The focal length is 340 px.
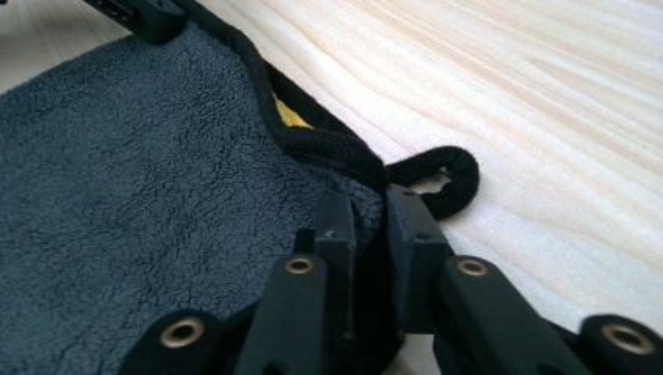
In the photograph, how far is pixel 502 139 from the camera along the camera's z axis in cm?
12.7

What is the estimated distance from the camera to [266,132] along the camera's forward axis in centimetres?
11.8

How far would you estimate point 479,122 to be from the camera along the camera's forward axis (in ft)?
0.434

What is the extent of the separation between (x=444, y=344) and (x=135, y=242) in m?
0.086

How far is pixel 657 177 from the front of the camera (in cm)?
11.3

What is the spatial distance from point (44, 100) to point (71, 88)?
0.011m

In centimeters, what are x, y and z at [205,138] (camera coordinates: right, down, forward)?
(-4.5, -1.8, 12.1)

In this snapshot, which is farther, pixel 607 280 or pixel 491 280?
pixel 607 280

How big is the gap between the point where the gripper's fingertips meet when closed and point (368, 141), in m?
0.033

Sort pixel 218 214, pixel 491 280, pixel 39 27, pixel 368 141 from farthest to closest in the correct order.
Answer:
pixel 39 27 > pixel 368 141 > pixel 218 214 > pixel 491 280

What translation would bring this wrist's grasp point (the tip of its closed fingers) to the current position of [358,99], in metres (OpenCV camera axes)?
(0.003, -0.044, 0.033)

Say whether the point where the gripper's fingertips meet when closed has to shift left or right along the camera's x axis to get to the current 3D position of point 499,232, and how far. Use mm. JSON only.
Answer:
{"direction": "right", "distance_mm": 46}

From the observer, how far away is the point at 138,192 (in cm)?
11.0

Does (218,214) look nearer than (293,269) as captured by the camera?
No

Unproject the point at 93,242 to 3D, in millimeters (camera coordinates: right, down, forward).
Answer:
(-70, 16, 99)

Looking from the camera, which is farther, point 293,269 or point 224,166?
point 224,166

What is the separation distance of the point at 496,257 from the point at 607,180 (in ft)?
0.160

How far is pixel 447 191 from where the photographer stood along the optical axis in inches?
3.87

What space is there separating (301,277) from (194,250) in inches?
1.70

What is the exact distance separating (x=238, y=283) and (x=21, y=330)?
0.191 ft

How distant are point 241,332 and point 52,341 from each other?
0.200 feet

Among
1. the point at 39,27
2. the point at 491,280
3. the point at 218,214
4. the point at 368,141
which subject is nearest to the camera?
the point at 491,280

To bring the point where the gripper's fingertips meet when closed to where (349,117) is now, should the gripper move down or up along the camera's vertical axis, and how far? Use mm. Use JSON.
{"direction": "up", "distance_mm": 35}

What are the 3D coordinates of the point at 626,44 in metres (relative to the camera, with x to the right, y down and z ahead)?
(0.124, -0.060, 0.142)

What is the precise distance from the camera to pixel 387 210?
0.299 ft

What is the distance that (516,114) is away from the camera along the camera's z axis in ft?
0.433

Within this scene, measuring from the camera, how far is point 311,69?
6.23 inches
